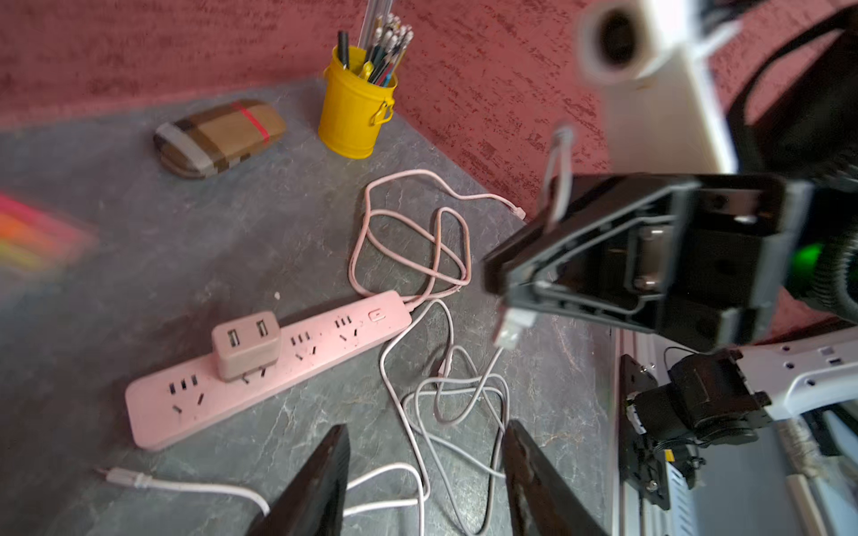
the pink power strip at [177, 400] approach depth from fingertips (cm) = 8.6
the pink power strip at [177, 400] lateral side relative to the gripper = left
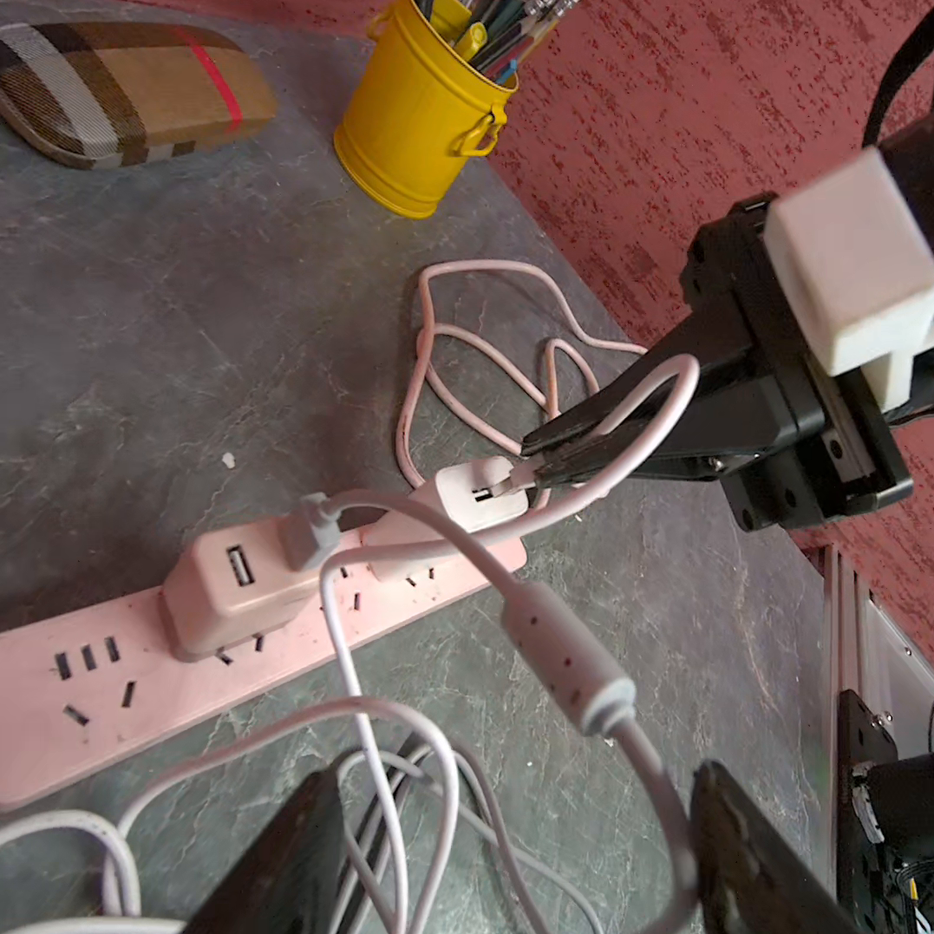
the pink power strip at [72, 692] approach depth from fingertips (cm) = 6.3
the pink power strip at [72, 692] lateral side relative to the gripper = left
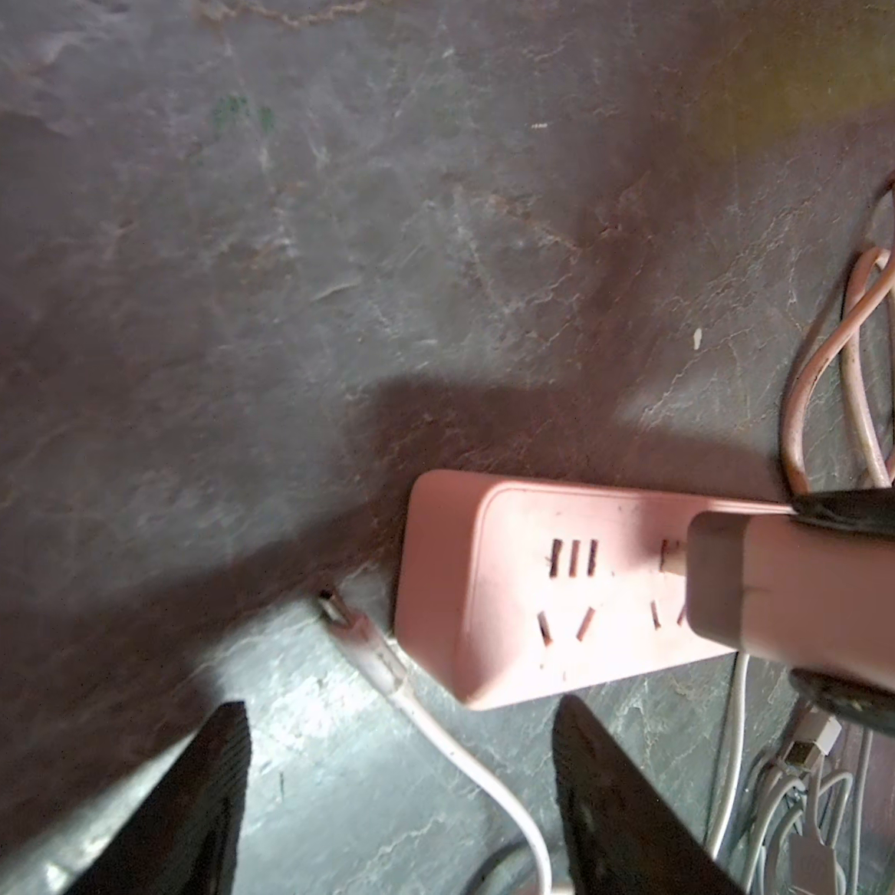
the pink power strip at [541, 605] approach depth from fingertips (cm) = 2.0
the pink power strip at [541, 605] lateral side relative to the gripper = right
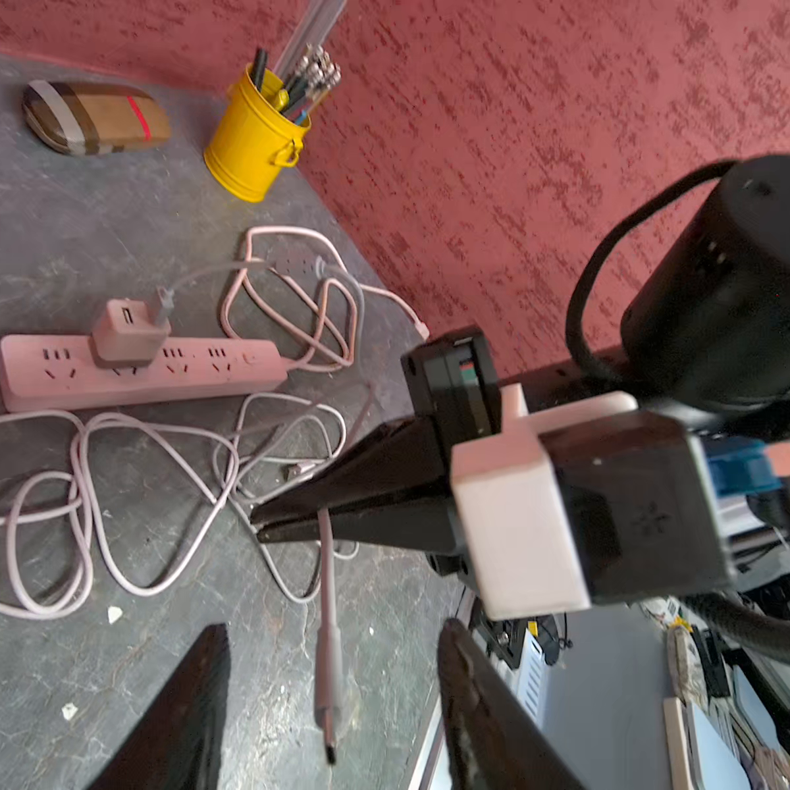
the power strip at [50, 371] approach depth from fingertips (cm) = 20.5
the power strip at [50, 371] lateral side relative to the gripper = left
